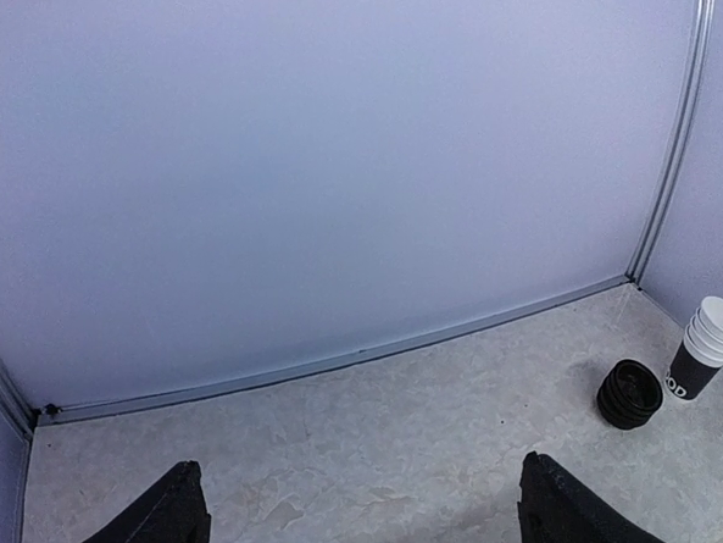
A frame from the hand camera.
Q1. The spot at (637,95) or the spot at (251,488): which one is nearer the camera?
A1. The spot at (251,488).

Q2. From the camera, how far is the spot at (50,199)?
A2. Around 372mm.

Q3. At what distance from the camera does the spot at (467,46) appear?
A3. Around 450mm.

Q4. The spot at (334,34) or the spot at (638,433): which one is farther away from the camera?
A4. The spot at (638,433).

Q5. Please estimate how far the spot at (251,488) lies from the spot at (638,433).
A5. Around 519mm.

